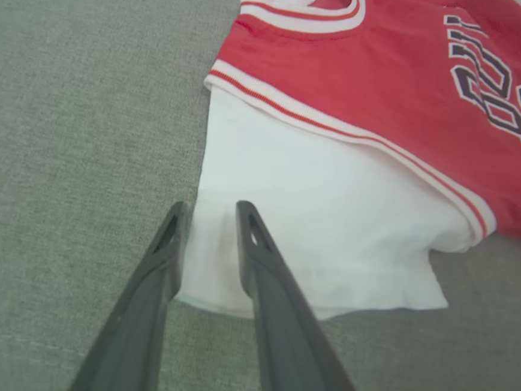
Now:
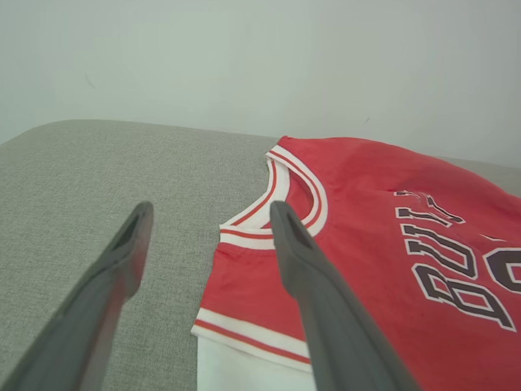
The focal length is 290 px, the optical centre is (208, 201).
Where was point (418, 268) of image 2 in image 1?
[457, 70]
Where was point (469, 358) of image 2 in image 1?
[489, 153]
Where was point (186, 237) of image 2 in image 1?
[199, 7]
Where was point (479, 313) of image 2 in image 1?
[504, 127]
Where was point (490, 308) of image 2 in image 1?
[515, 125]
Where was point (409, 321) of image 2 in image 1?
[437, 114]
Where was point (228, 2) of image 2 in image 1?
out of view
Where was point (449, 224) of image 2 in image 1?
[489, 53]
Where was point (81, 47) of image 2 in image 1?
out of view
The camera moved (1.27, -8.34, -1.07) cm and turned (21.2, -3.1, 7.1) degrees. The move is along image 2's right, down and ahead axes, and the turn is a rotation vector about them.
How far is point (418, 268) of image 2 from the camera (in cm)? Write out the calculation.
In image 1: (457, 70)
Lens distortion: too large to triangulate
Depth ≈ 20.3 cm
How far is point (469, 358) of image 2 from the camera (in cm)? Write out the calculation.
In image 1: (489, 153)
Lens distortion: too large to triangulate
Depth ≈ 16.2 cm
